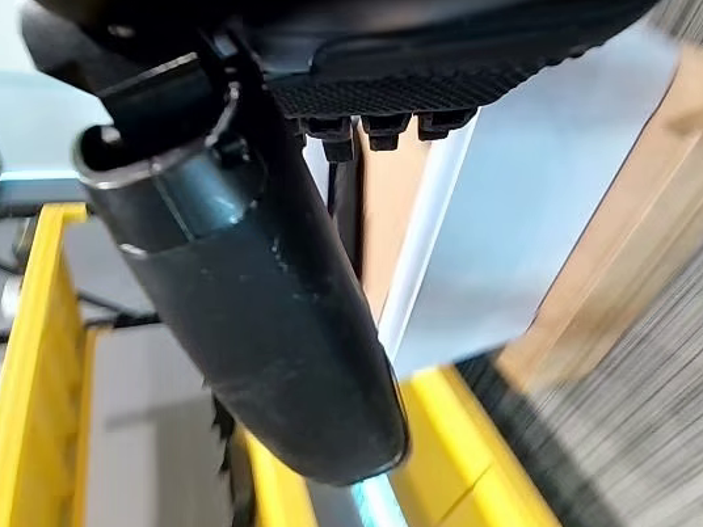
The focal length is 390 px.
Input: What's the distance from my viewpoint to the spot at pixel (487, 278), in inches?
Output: 18.6 in
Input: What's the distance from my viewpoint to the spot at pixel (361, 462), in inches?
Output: 3.5 in
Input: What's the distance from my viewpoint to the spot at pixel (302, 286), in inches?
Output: 2.6 in
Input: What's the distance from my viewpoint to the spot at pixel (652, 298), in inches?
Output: 23.9 in
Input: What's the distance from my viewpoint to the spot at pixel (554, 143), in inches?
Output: 15.9 in
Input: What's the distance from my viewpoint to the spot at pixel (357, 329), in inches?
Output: 3.0 in
